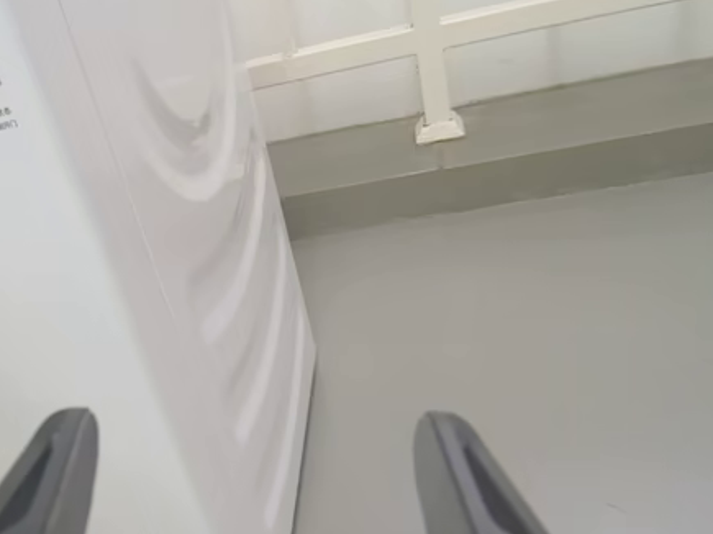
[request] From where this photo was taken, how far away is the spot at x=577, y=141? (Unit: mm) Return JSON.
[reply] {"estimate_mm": 1213}
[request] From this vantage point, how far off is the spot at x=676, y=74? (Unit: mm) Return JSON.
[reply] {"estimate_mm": 1368}
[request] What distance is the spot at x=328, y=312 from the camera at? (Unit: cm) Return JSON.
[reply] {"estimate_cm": 108.2}
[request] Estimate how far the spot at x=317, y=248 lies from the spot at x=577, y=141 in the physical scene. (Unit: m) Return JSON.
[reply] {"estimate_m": 0.395}
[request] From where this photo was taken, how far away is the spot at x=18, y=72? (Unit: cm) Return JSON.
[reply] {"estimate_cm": 37.1}
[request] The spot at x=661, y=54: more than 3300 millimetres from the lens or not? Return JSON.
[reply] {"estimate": false}
